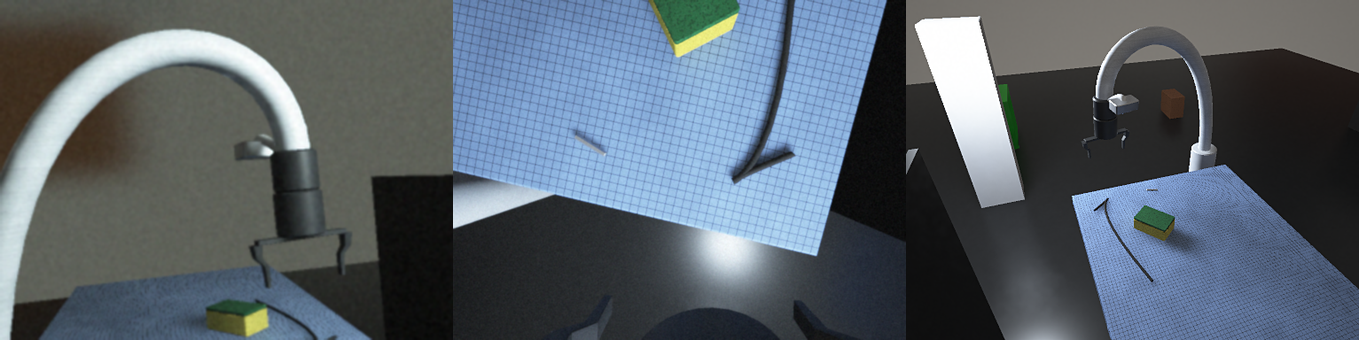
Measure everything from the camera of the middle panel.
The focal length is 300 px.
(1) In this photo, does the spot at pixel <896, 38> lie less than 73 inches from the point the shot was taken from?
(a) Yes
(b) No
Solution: (a) Yes
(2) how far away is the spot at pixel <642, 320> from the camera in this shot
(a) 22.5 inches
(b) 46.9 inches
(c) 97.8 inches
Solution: (b) 46.9 inches
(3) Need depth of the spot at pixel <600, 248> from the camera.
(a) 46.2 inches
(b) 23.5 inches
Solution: (a) 46.2 inches
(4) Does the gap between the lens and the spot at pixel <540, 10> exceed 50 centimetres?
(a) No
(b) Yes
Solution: (a) No
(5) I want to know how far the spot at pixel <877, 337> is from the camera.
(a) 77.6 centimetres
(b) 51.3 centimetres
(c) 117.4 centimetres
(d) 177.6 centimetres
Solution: (c) 117.4 centimetres
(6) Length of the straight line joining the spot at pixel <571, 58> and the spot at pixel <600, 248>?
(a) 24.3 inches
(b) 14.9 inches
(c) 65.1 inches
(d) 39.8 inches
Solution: (d) 39.8 inches
